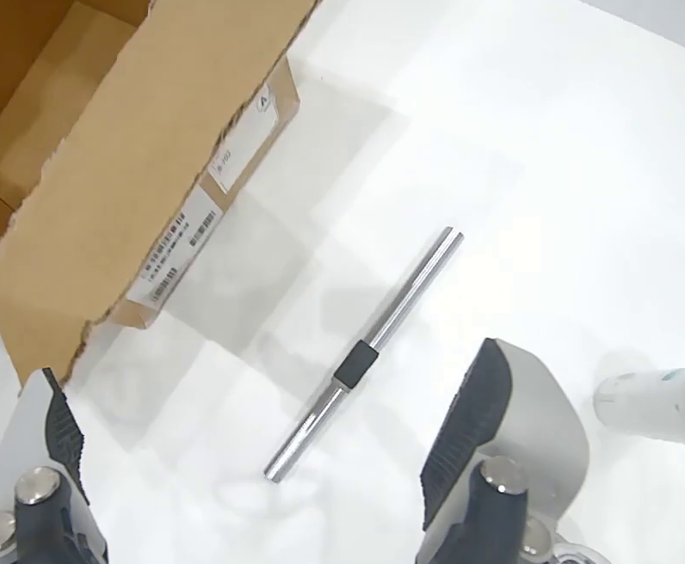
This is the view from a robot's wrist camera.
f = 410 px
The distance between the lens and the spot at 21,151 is 15.4 in.
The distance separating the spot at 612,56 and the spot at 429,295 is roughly 8.8 in.
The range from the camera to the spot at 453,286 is 12.4 in.
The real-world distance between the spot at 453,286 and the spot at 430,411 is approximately 3.6 in.
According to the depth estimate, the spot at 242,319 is 12.9 in from the camera.
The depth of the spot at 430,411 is 11.8 in.
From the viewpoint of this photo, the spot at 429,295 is 12.4 in away.
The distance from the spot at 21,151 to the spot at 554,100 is 19.1 in.
